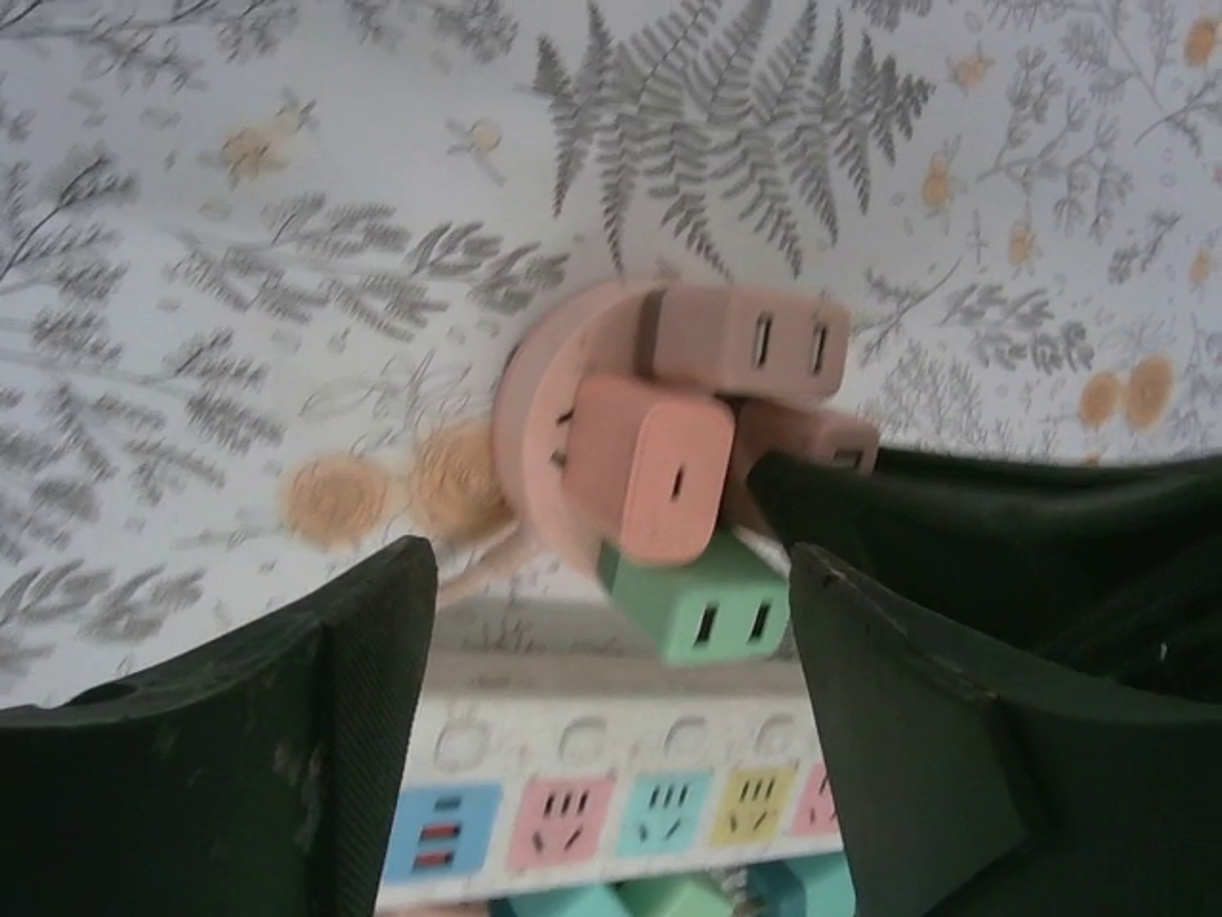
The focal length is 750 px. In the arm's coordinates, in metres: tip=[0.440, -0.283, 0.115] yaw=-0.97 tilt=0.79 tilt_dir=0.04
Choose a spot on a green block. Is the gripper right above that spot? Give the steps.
Green block: at (715, 610)
Spot straight below the gripper: (464, 456)
Offset right in the picture ≈ 0.045 m
Offset up in the picture ≈ -0.032 m
Picture right, in the arm's axes = (cos(yaw), sin(yaw)) = (cos(-0.97), sin(-0.97)) = (0.565, -0.825)
Picture up, in the arm's axes = (-sin(yaw), cos(yaw)) = (0.825, 0.565)
Move = offset right * picture right + offset up * picture up = 0.045 * (0.565, -0.825) + (-0.032) * (0.825, 0.565) = (-0.001, -0.055) m
Target = tip + move = (0.440, -0.283) + (-0.001, -0.055) = (0.439, -0.338) m
Distance to move = sqrt((-0.001)^2 + (-0.055)^2) = 0.055 m
Lined up (within 0.02 m)? 0.055 >= 0.02, so no
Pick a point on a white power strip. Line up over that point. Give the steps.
White power strip: at (506, 725)
Spot straight below the gripper: (464, 456)
Offset right in the picture ≈ 0.001 m
Offset up in the picture ≈ -0.081 m
Picture right, in the arm's axes = (cos(yaw), sin(yaw)) = (cos(-0.97), sin(-0.97)) = (0.565, -0.825)
Picture up, in the arm's axes = (-sin(yaw), cos(yaw)) = (0.825, 0.565)
Move = offset right * picture right + offset up * picture up = 0.001 * (0.565, -0.825) + (-0.081) * (0.825, 0.565) = (-0.066, -0.047) m
Target = tip + move = (0.440, -0.283) + (-0.066, -0.047) = (0.374, -0.330) m
Distance to move = sqrt((-0.066)^2 + (-0.047)^2) = 0.081 m
Lined up to begin with (within 0.02 m)? 0.081 >= 0.02, so no
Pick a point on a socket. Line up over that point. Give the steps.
Socket: at (753, 801)
Spot straight below the gripper: (464, 456)
Offset right in the picture ≈ 0.100 m
Offset up in the picture ≈ -0.145 m
Picture right, in the arm's axes = (cos(yaw), sin(yaw)) = (cos(-0.97), sin(-0.97)) = (0.565, -0.825)
Picture up, in the arm's axes = (-sin(yaw), cos(yaw)) = (0.825, 0.565)
Move = offset right * picture right + offset up * picture up = 0.100 * (0.565, -0.825) + (-0.145) * (0.825, 0.565) = (-0.063, -0.164) m
Target = tip + move = (0.440, -0.283) + (-0.063, -0.164) = (0.377, -0.447) m
Distance to move = sqrt((-0.063)^2 + (-0.164)^2) = 0.176 m
Lined up to begin with (within 0.02 m)? 0.176 >= 0.02, so no
